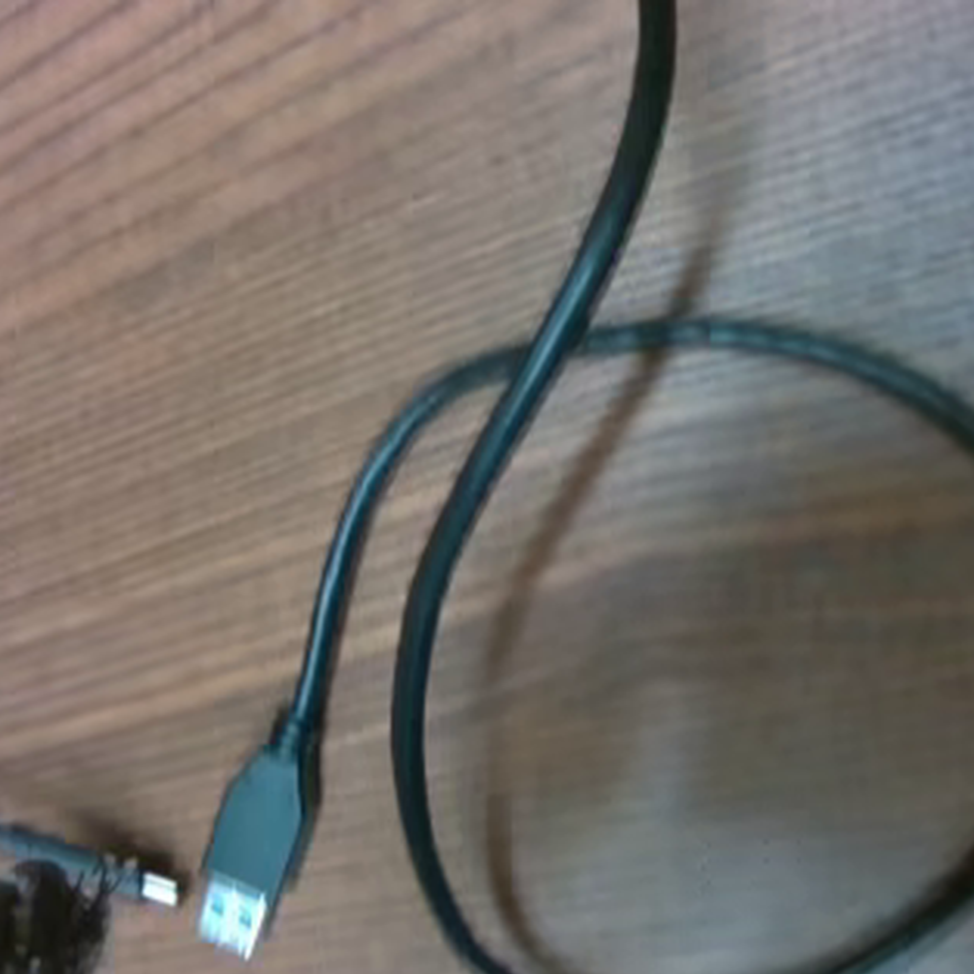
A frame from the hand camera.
camera-to-plug seen at column 271, row 804 distance	18.5 cm.
the plug seen at column 271, row 804_width	1.8 cm.
